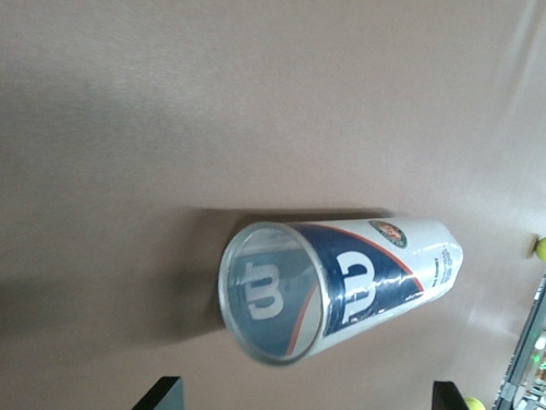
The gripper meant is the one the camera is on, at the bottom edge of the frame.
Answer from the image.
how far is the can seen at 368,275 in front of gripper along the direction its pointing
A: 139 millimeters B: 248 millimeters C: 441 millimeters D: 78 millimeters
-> D
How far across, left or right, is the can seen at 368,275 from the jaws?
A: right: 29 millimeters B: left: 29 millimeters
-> A
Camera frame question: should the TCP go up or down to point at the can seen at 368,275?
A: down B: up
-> B
